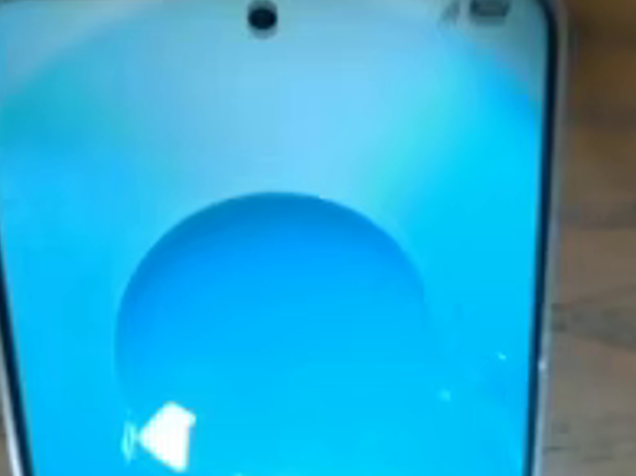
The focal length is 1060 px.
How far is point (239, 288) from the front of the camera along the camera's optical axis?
0.432ft

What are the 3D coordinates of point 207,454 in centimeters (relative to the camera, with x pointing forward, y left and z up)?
(13.8, 1.5, -2.9)

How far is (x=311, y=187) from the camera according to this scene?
129mm

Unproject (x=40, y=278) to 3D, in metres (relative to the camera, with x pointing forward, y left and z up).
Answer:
(0.130, 0.034, -0.005)

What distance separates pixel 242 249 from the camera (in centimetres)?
13.1

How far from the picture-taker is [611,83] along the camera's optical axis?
13.7cm

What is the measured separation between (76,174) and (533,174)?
5.5cm

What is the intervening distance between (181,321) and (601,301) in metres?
0.058

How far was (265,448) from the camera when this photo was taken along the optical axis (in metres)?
0.138

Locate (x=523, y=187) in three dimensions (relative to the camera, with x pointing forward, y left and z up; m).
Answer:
(0.131, -0.025, 0.006)

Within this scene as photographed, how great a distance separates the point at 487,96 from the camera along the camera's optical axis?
0.419 ft

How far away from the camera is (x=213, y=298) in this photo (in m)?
0.132

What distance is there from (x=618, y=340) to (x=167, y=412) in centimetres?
6.3

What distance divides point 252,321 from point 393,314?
1.8 centimetres

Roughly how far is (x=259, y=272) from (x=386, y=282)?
1.6 centimetres

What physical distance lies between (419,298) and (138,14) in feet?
0.156

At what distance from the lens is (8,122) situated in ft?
0.410

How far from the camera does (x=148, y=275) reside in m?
0.131
